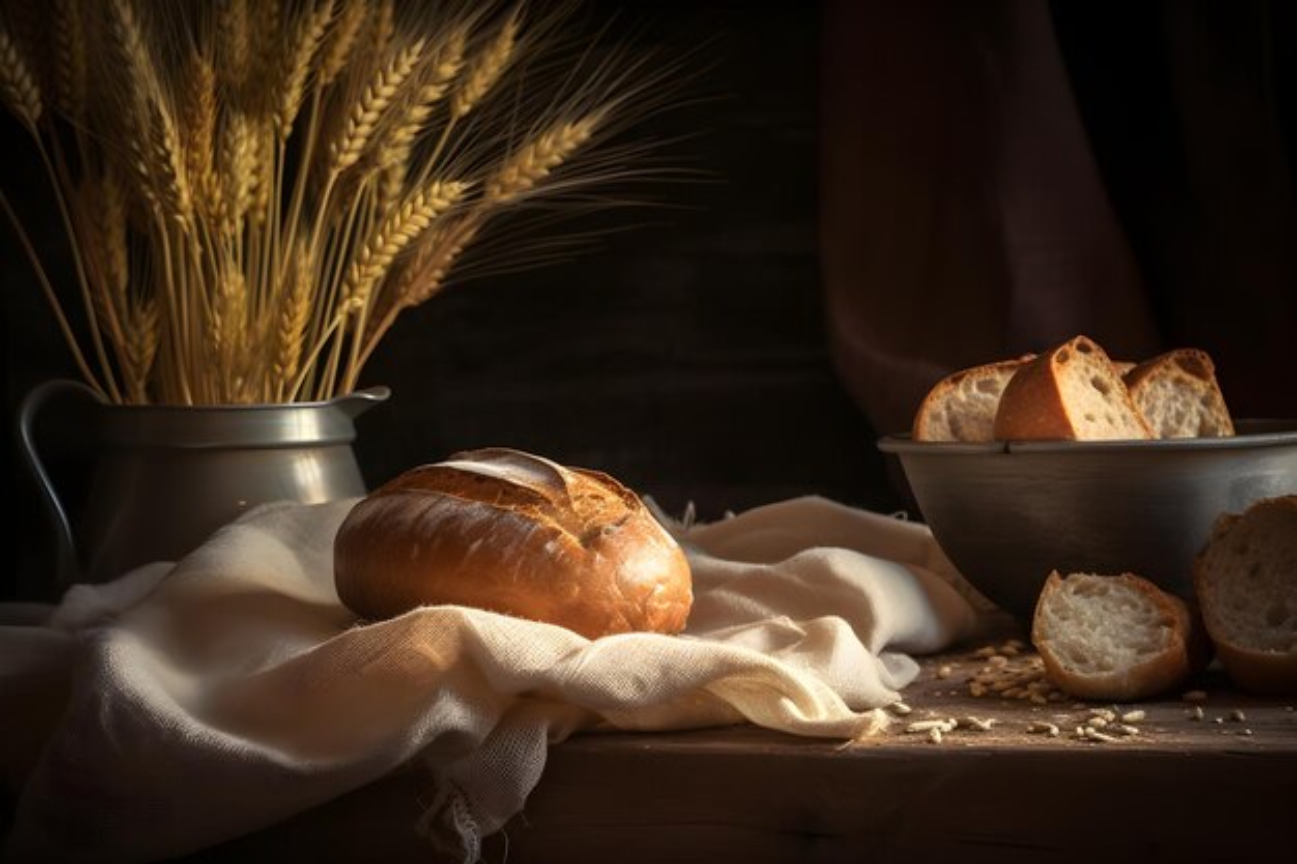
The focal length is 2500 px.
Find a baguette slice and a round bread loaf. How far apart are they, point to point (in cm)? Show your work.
Baguette slice: at (1070, 398), depth ≈ 132.3 cm
Round bread loaf: at (512, 548), depth ≈ 126.4 cm
Offset across the image ≈ 30.2 cm
Depth offset = 132.3 - 126.4 = 5.9 cm
Straight-line distance = √(offset across the image² + depth offset²) = √(30.2² + 5.9²) = 30.8 cm
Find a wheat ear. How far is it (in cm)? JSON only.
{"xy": [415, 117], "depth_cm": 148.8}
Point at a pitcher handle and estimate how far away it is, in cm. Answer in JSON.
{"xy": [42, 477], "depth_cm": 152.3}
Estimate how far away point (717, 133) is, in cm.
179.4
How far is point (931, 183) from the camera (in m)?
1.670
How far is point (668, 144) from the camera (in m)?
1.786
